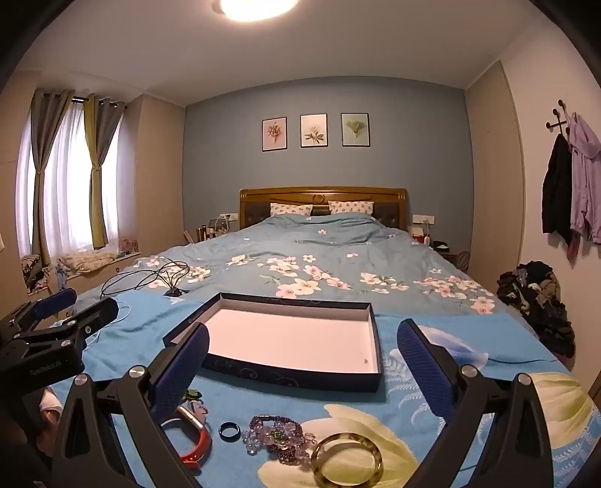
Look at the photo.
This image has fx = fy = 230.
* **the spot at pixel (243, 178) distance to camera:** 8.2 ft.
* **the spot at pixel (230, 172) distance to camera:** 8.3 ft.
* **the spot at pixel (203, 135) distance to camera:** 8.1 ft.
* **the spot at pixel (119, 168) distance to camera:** 6.4 ft.
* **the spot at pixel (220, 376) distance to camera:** 0.8 ft.
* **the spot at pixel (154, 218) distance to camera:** 7.6 ft.
